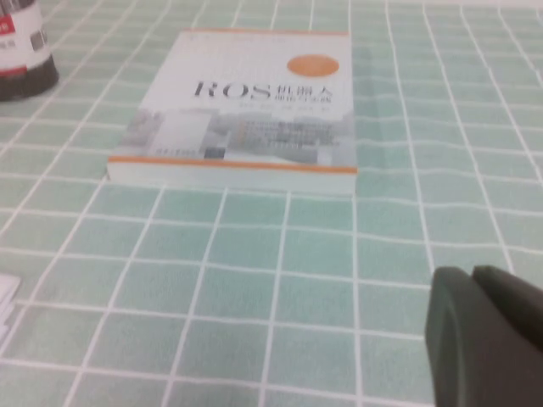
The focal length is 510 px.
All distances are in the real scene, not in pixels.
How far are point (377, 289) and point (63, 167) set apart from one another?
10.43 inches

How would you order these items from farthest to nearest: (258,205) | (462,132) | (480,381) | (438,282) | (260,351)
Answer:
(462,132)
(258,205)
(260,351)
(438,282)
(480,381)

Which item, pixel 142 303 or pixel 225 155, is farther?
pixel 225 155

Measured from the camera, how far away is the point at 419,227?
0.354 metres

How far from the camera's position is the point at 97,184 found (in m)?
0.396

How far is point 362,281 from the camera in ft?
1.035

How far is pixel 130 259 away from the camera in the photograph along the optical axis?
1.092 feet

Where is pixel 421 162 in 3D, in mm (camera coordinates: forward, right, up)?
(415, 126, 38)

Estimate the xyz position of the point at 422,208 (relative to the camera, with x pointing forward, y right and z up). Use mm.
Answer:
(370, 113, 1)

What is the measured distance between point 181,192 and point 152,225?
0.040 metres

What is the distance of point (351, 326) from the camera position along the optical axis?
28.9 cm

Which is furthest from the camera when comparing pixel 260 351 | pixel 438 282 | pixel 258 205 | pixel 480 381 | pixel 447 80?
pixel 447 80

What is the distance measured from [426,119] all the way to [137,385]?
341 millimetres

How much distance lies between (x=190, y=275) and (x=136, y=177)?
0.112m

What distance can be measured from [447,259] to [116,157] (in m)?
0.249

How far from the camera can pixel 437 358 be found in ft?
0.367

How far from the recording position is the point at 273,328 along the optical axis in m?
0.288

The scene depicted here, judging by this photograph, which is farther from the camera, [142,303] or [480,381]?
[142,303]

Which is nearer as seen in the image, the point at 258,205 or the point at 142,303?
the point at 142,303

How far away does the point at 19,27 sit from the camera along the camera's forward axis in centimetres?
46.2

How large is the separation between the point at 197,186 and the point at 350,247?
128mm

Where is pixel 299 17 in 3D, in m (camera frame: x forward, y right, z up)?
(0.679, 0.045, 0.253)

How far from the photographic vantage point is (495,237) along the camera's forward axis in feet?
1.134
